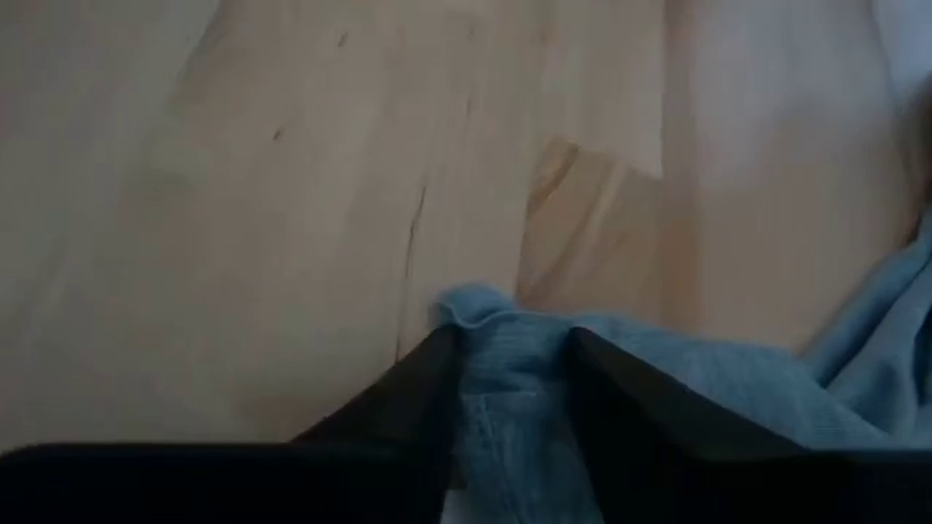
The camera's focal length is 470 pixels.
Am I, at my fingertips, closer than 0.056 meters to the cloth at pixel (839, 399)? Answer yes or no. no
